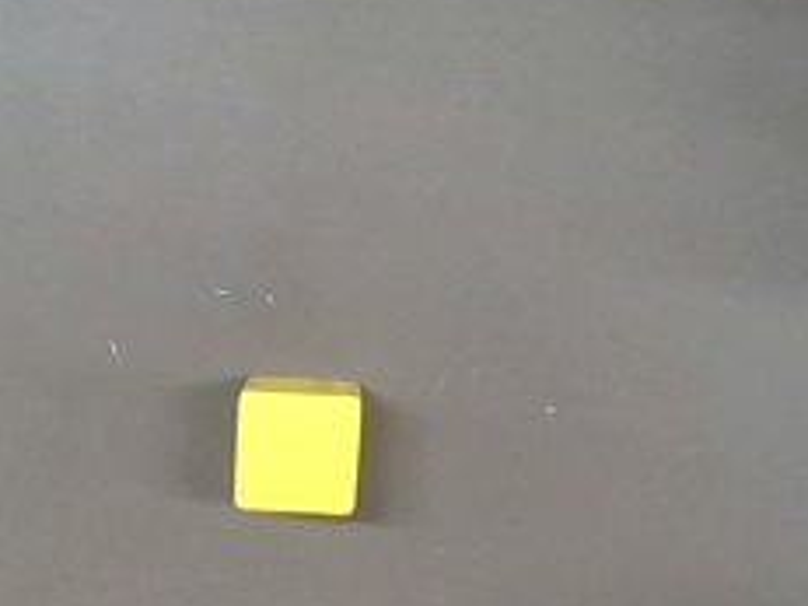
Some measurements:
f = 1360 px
Is the block at (299,443) more than 7 cm in width?
no
From where this photo was taken, how far away is the block at (299,443)?
about 55.0 cm
